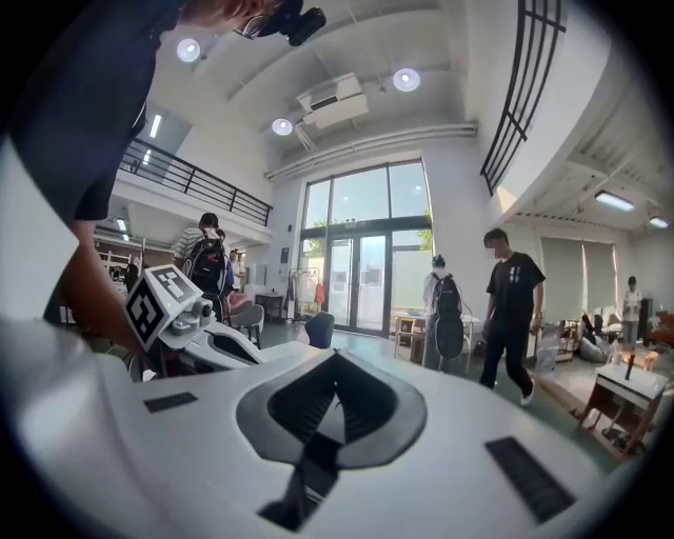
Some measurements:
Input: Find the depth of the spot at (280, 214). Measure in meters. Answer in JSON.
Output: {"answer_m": 4.81}
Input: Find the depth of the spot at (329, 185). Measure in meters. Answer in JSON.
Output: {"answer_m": 4.56}
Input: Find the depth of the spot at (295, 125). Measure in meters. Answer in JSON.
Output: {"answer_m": 3.27}
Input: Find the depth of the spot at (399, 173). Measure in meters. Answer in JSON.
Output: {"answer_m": 3.62}
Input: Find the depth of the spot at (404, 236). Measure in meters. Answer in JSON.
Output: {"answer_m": 3.41}
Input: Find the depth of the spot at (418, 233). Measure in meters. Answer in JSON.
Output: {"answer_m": 3.28}
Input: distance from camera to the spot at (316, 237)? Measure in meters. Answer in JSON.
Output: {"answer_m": 4.46}
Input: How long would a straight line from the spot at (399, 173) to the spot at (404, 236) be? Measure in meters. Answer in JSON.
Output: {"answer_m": 1.78}
